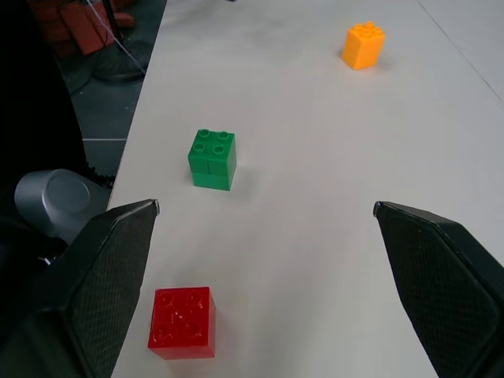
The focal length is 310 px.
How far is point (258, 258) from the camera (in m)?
0.222
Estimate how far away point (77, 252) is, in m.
0.063
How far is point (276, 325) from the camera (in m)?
0.193
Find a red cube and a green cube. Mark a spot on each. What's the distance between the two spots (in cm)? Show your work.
Red cube: at (181, 321), depth ≈ 16.4 cm
Green cube: at (213, 160), depth ≈ 23.5 cm
Difference across the image ≈ 9.2 cm
Depth difference = 23.5 - 16.4 = 7.1 cm
Total distance = sqrt(difference across the image^2 + depth difference^2) = sqrt(9.2^2 + 7.1^2) = 11.6 cm
